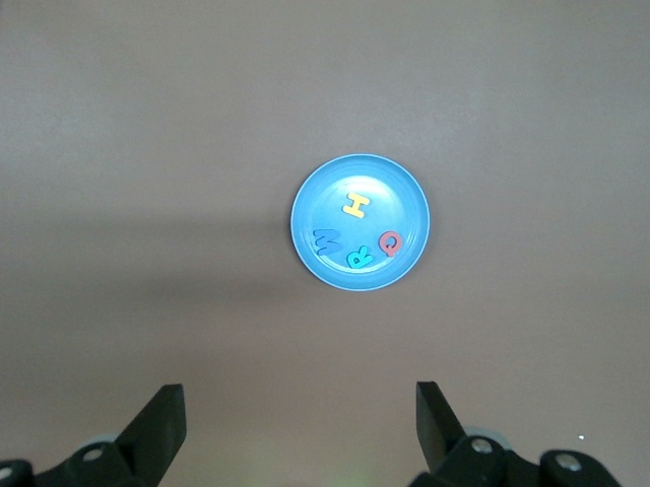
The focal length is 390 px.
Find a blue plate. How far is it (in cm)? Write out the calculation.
Location: (360, 213)
Edges: (290, 222), (429, 222)
Size in the image = 429 - 290 = 139 px
Real size ≈ 19.7 cm
Depth = focal length × real size / size in the image = 390 × 19.7 / 139 = 55.3 cm
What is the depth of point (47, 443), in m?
0.641
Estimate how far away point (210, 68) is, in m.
0.539
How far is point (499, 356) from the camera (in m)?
0.622
